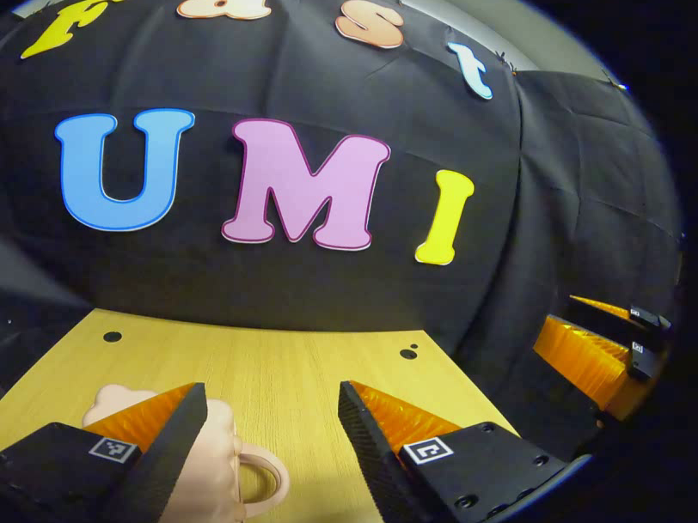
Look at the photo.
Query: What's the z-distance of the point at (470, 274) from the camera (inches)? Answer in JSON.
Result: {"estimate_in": 34.6}
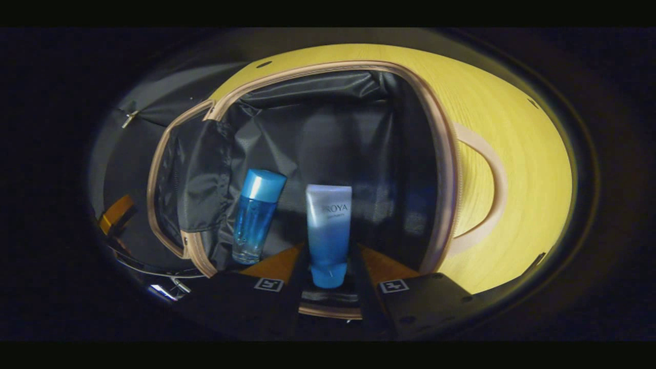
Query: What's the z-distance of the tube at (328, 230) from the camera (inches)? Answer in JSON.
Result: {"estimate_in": 4.8}
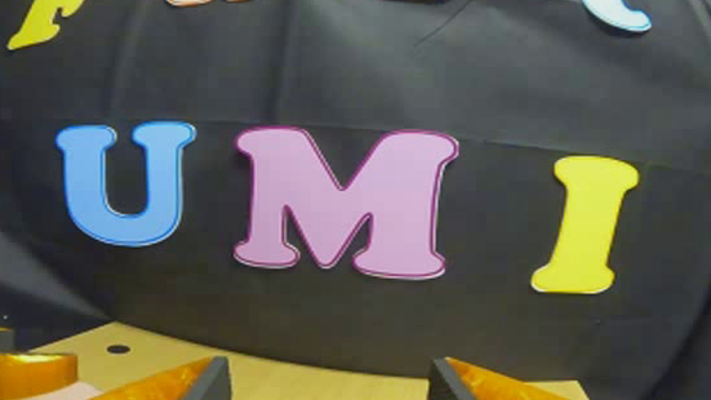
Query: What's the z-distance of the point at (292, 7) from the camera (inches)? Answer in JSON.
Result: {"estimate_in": 23.7}
